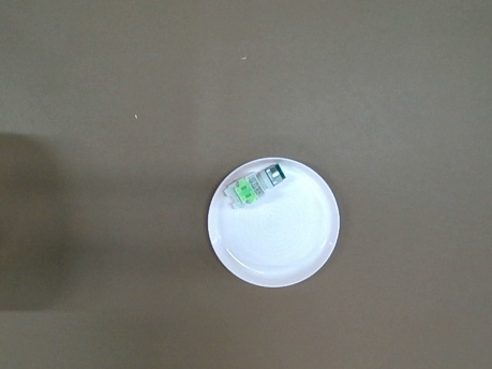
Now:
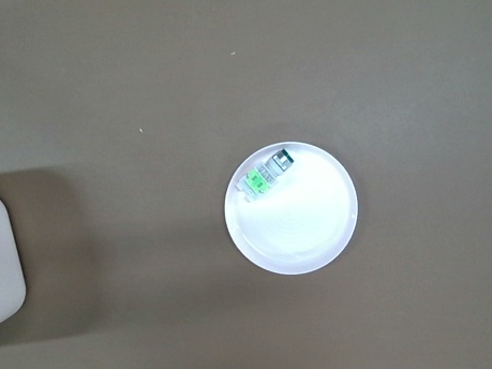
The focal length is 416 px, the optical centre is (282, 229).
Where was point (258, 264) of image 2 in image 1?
[235, 273]
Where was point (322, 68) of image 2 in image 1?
[329, 90]
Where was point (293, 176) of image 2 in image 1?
[281, 191]
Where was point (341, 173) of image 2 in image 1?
[328, 196]
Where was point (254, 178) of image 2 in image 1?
[244, 188]
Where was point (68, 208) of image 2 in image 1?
[45, 181]
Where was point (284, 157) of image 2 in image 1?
[277, 172]
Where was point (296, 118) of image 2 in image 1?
[295, 135]
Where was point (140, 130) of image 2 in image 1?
[135, 116]
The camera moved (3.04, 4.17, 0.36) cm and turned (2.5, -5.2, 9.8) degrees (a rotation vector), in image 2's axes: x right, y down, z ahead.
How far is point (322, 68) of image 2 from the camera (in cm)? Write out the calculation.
Same point in image 1: (329, 90)
Lens distortion: small
Without the rotation = (329, 90) rotated by (-2.5, 5.2, -9.8) degrees = (344, 99)
Disparity in y = 99 - 68 = 31 px
Pixels from centre = 99 - 229 = -130 px
Depth = (focal length · move down - pixels from centre · move ahead) / disparity = (416 · 4.17 - (-130) · 0.36) / 31 = (1734.72 - (-46.8)) / 31 = 1781.52 / 31 = 57.5 cm
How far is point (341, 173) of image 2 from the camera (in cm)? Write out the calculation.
Same point in image 1: (328, 196)
Lens distortion: small
Without the rotation = (328, 196) rotated by (-2.5, 5.2, -9.8) degrees = (361, 203)
Disparity in y = 203 - 173 = 30 px
Pixels from centre = 203 - 229 = -26 px
Depth = (focal length · move down - pixels from centre · move ahead) / disparity = (416 · 4.17 - (-26) · 0.36) / 30 = (1734.72 - (-9.36)) / 30 = 1744.08 / 30 = 58.1 cm
